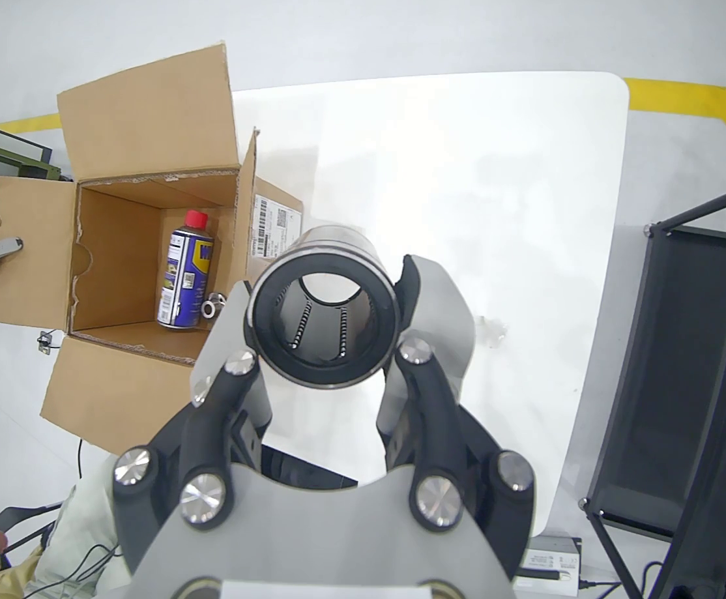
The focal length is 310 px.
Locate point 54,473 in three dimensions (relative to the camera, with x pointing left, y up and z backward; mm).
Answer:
(1699, -974, -1483)

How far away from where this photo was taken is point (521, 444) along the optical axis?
1.358ft

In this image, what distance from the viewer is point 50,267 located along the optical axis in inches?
16.02

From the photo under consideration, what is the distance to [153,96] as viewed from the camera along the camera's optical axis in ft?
1.022

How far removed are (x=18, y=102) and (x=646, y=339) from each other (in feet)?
11.691

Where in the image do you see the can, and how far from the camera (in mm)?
(184, 270), 466 mm

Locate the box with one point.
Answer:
[32, 259]

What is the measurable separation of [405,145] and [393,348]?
1.351ft

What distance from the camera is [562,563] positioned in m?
0.895

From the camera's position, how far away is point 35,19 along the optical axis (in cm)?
167.3

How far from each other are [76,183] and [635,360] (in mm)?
1323

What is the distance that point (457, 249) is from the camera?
426mm

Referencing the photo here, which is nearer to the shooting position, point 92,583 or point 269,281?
point 269,281

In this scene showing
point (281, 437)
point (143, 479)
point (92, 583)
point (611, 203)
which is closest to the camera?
point (143, 479)

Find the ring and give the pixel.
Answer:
(211, 309)

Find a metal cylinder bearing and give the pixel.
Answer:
[324,317]

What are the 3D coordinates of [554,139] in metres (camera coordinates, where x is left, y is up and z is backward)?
(-0.239, 0.199, -0.388)

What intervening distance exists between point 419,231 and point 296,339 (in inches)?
13.81

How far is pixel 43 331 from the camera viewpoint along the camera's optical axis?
5.010ft

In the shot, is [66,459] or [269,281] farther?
[66,459]

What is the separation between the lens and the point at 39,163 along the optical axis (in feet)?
4.598
